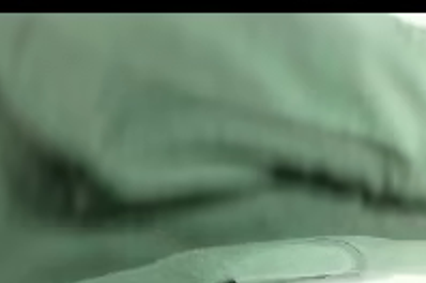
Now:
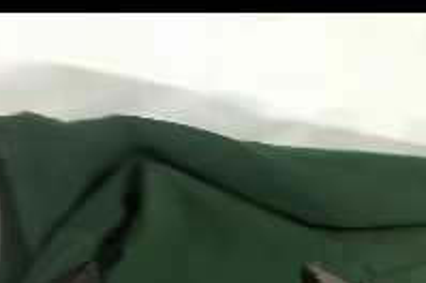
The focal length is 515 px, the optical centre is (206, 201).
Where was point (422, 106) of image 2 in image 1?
out of view
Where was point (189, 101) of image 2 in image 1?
out of view
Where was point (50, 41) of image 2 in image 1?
out of view
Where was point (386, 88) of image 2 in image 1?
out of view
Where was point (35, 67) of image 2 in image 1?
out of view
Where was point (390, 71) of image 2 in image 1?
out of view
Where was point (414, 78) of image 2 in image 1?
out of view
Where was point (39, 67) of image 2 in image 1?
out of view
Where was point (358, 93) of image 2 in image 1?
out of view
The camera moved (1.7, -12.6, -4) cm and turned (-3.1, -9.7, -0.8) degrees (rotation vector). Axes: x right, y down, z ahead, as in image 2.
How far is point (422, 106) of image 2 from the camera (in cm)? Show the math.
Same point in image 1: out of view, so can't triangulate
Depth ~ 35.4 cm
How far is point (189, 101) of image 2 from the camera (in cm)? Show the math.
Same point in image 1: out of view, so can't triangulate
Depth ~ 27.2 cm
